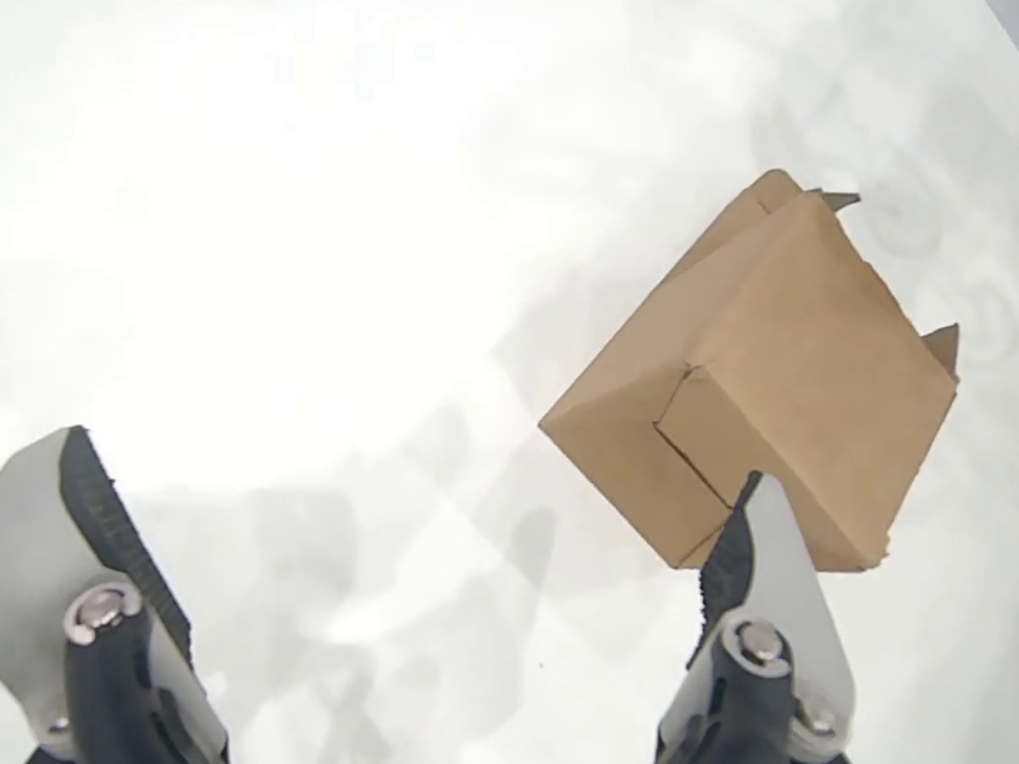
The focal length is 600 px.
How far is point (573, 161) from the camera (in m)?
0.249
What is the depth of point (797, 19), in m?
0.315
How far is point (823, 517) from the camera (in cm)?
15.4
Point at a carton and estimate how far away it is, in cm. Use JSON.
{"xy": [773, 397], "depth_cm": 15.5}
